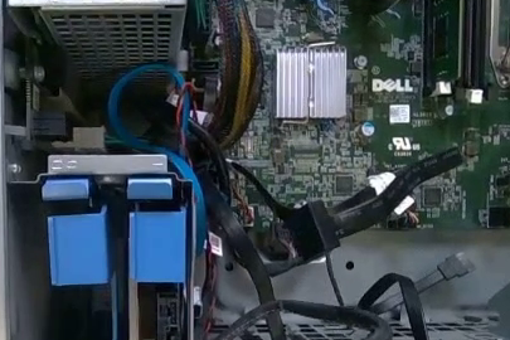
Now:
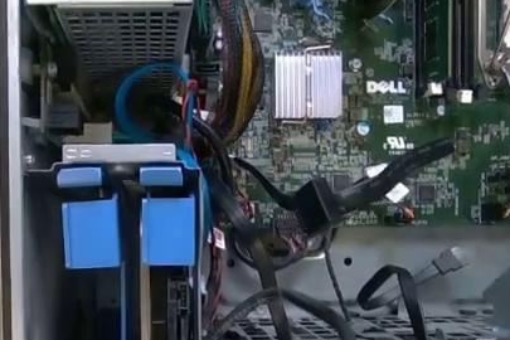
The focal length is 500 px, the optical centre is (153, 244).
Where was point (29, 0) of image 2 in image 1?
[11, 1]
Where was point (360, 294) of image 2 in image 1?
[362, 301]
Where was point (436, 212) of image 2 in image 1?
[442, 215]
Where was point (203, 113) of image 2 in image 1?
[200, 116]
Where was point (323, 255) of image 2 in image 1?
[323, 259]
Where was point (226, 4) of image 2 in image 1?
[224, 1]
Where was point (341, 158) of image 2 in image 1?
[345, 159]
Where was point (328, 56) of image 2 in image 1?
[332, 52]
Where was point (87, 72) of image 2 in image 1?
[78, 72]
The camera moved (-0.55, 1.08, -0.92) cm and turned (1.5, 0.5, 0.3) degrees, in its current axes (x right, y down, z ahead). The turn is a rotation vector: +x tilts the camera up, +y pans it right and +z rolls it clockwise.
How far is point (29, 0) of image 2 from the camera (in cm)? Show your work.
In image 1: (11, 1)
Lens distortion: small
Corrected for the turn = (11, 1) rotated by (-1.5, -0.5, -0.3) degrees = (7, 17)
Shift in x = 7 - 29 = -22 px
Pixels from centre = 7 - 153 = -146 px
Depth = (focal length * move right - pixels from centre * move ahead) / shift = (500 * (-0.55) - (-146) * (-0.92)) / (-22) = (-275 - 134.32) / (-22) = -409.32 / (-22) = 18.6 cm
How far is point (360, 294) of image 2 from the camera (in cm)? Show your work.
In image 1: (362, 301)
Lens distortion: small
Corrected for the turn = (362, 301) rotated by (-1.5, -0.5, -0.3) degrees = (358, 313)
Shift in y = 313 - 294 = 19 px
Pixels from centre = 313 - 244 = 69 px
Depth = (focal length * move down - pixels from centre * move ahead) / shift = (500 * 1.08 - 69 * (-0.92)) / 19 = (540 - (-63.48)) / 19 = 603.48 / 19 = 31.8 cm
